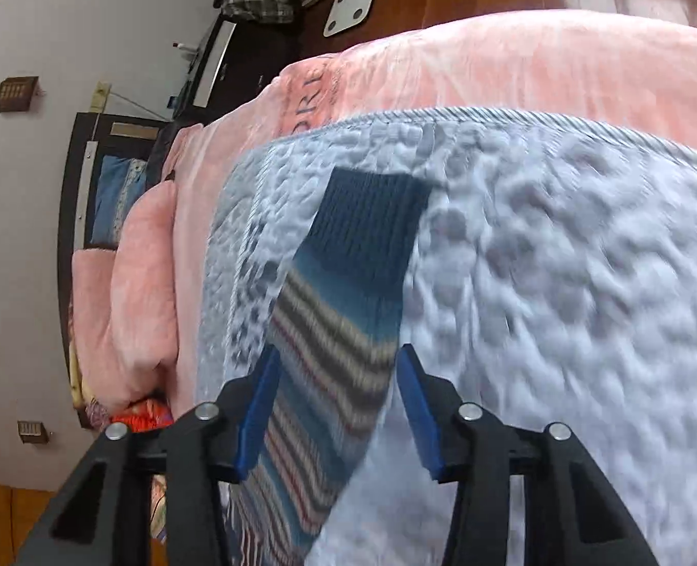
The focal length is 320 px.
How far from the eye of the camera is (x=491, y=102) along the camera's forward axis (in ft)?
0.48

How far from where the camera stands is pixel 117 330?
0.69 m

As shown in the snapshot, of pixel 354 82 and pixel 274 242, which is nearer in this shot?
pixel 354 82

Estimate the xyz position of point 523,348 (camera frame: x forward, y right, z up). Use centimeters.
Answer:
(12.7, 8.1, -3.1)

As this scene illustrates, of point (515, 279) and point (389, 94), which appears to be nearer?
point (515, 279)

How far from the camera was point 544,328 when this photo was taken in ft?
0.40

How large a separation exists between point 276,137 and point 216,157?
0.28m

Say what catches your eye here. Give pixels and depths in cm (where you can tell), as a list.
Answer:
- pink sheet (515, 69): 13.2 cm
- white scale (351, 5)

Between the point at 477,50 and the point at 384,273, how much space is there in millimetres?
164

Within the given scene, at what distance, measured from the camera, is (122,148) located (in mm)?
1140

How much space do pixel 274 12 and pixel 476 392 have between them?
1.78 m

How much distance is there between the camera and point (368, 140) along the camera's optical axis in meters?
0.22

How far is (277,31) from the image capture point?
1167 millimetres

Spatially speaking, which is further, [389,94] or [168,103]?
[168,103]

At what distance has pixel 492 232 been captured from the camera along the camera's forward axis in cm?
14.5

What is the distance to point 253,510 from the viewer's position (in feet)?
1.07

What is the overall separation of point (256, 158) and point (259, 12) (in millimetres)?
1393

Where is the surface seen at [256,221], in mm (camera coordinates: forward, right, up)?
(355, -108, 73)
